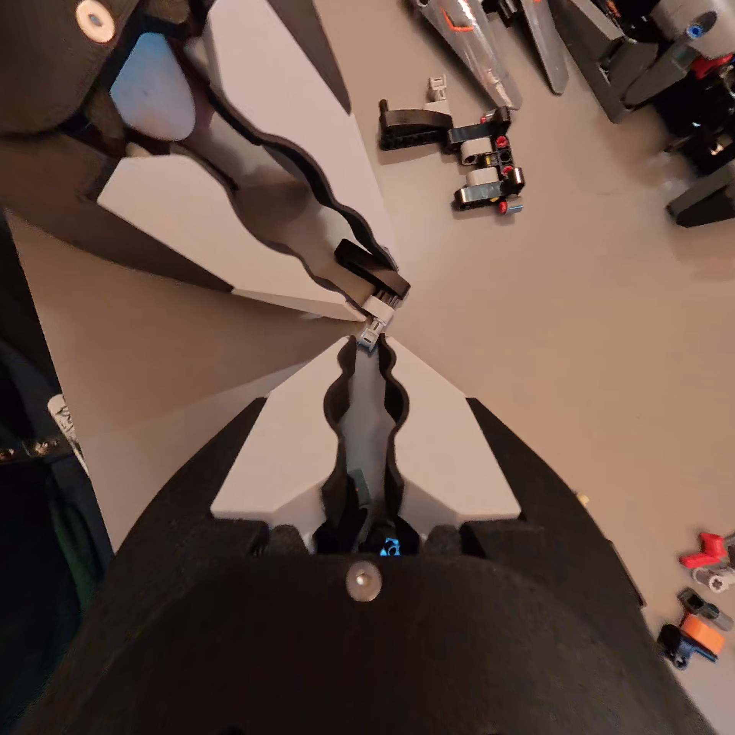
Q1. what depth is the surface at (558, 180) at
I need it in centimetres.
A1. 16.5 cm.

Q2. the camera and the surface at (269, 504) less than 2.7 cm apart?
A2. No.

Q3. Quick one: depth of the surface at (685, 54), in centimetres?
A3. 13.7 cm.

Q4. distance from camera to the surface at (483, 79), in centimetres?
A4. 16.1 cm.

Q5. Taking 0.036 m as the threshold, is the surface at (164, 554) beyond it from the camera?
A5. Yes.

